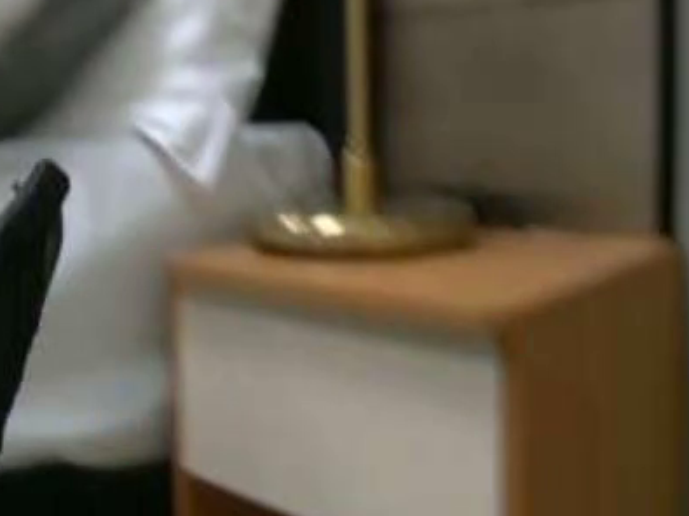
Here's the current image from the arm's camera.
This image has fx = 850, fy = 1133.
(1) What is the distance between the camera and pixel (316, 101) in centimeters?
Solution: Depth: 99.7 centimeters.
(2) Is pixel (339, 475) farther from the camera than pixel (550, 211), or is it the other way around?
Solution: Pixel (550, 211) is further.
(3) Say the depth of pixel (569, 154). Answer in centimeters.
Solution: Somewhere near 81.8 centimeters.
